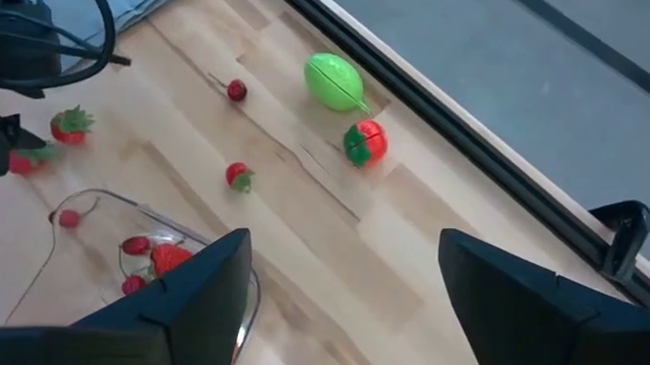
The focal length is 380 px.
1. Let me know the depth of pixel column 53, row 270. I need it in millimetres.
Pixel column 53, row 270 sits about 366mm away.
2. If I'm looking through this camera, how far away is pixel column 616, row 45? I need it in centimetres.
Around 142.4cm.
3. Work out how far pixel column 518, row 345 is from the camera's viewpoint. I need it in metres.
I'd say 0.075m.
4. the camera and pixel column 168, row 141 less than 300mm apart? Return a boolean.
false
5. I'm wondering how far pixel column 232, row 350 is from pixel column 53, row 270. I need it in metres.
Best guess: 0.372m.
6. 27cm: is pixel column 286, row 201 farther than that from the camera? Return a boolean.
true
